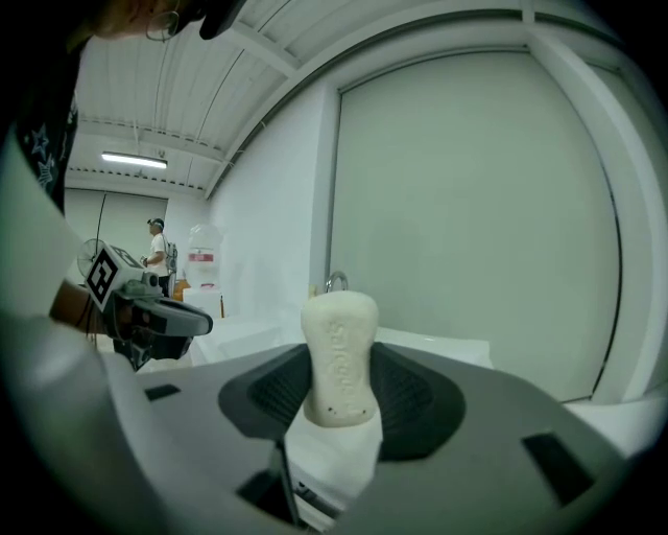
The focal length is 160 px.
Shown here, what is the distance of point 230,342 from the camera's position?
0.469 m

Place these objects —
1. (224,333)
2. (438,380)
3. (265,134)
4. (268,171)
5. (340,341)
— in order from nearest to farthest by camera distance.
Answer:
(438,380)
(340,341)
(224,333)
(268,171)
(265,134)

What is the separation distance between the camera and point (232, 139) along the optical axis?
177.2 centimetres

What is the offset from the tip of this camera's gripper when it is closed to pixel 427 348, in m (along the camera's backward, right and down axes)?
(-0.338, 0.310, 0.222)

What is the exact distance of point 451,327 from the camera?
20.79 inches

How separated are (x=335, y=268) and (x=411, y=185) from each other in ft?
1.883

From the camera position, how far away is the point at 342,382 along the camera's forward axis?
0.318 ft

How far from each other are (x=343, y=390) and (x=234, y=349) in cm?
56.2

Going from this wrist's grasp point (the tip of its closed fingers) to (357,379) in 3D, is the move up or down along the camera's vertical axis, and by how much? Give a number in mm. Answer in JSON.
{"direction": "down", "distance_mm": 30}

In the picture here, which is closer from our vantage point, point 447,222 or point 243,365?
point 243,365

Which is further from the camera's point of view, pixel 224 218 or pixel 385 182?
pixel 224 218

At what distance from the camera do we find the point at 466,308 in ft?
1.645

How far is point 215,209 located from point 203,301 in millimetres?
2674

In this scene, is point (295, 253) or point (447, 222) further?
point (295, 253)

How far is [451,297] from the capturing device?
53.9cm

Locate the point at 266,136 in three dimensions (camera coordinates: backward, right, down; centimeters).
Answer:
(-138.2, -77.1, -143.9)

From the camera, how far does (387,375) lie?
8.7cm

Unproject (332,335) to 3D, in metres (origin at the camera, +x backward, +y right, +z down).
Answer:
(-0.100, -0.002, 0.047)

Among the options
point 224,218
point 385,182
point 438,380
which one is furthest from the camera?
point 224,218

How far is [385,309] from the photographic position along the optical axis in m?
0.700

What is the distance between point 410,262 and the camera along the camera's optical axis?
645 mm

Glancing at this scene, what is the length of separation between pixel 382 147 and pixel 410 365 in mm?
984

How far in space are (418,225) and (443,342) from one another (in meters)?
0.471

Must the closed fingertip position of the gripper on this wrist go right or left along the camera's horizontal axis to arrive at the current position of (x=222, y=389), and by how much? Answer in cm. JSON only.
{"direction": "left", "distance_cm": 3.8}

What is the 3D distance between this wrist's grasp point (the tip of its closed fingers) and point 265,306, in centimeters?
112.2

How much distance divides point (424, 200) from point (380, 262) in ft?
1.139

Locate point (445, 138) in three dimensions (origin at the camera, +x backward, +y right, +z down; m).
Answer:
(-0.534, 0.517, -0.602)
